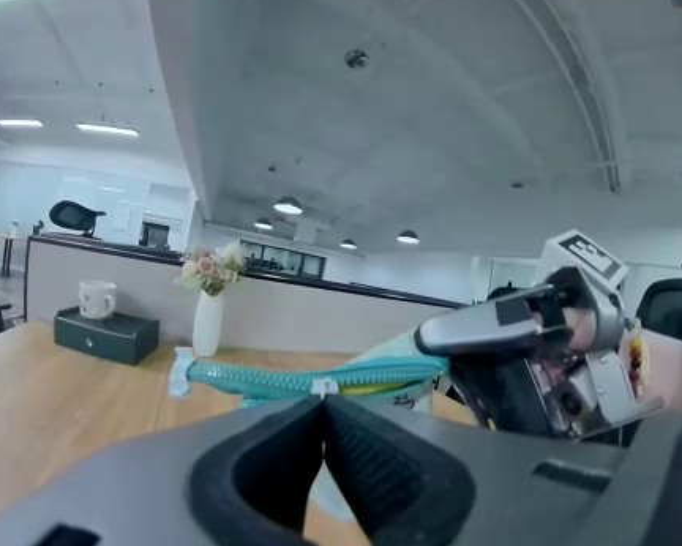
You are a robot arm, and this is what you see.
<question>what is distance of the surface at x=273, y=59 to the camera
(in m) No need to be exact. Just the number.</question>
<answer>2.2</answer>
<question>Please tell me the depth of the surface at x=270, y=136 as seen from the camera. (in m) No need to be exact. Just the number.</question>
<answer>3.7</answer>
<question>What depth would a depth sensor at the camera report for the surface at x=198, y=297 in m? No need to be exact. Just the number.</question>
<answer>0.6</answer>
<question>The surface at x=496, y=373 closer than the surface at x=357, y=276?</question>
<answer>Yes</answer>
